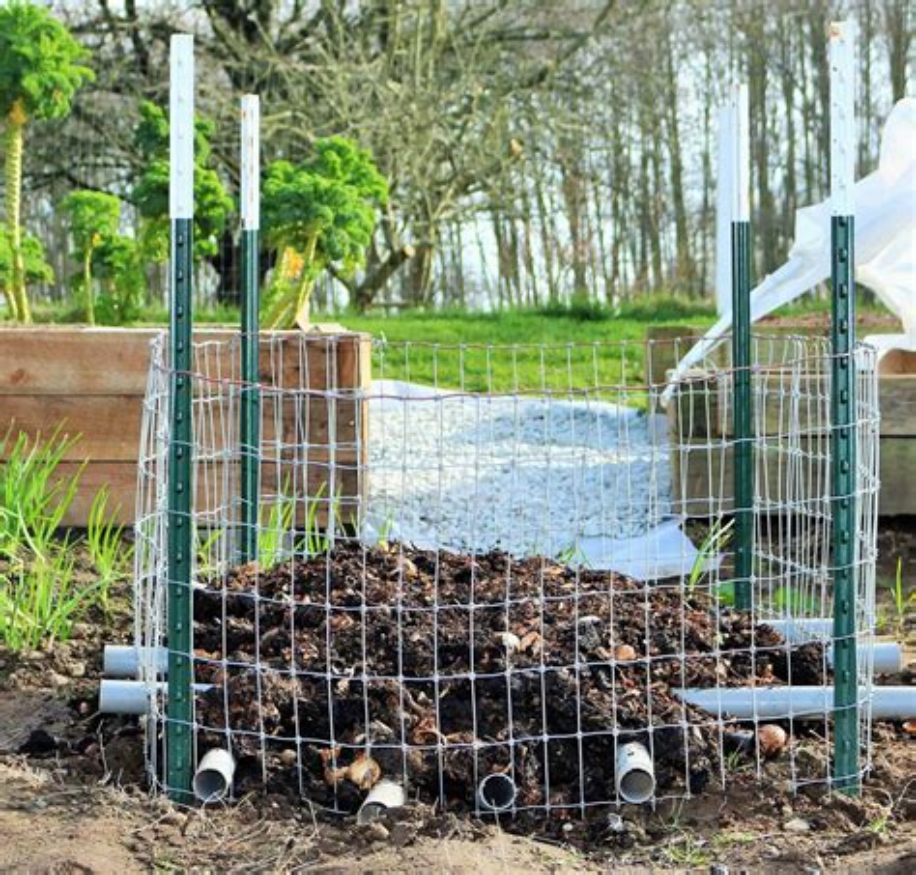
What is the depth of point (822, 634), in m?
3.949
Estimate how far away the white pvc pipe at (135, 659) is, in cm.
382.0
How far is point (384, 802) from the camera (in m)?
3.066
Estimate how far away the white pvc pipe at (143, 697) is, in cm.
350.6
